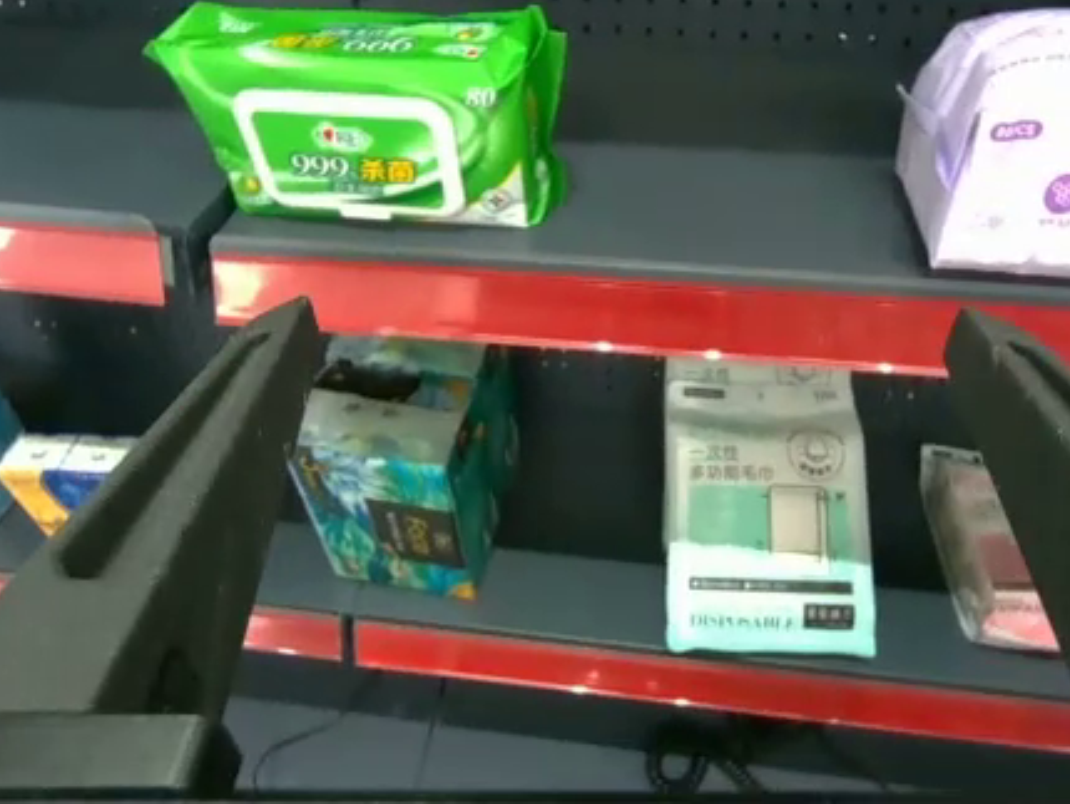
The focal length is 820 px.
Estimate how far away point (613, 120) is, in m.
0.553
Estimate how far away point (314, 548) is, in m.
0.749
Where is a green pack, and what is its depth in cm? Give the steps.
Position in the image: (359, 115)
Edges: (191, 113), (555, 118)
Size in the image = √((555 - 191)² + (118 - 113)²) = 364 px
Physical size ≈ 18.5 cm
Distance = focal length · physical size / size in the image = 820 · 18.5 / 364 = 41.7 cm
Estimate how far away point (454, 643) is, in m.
0.693
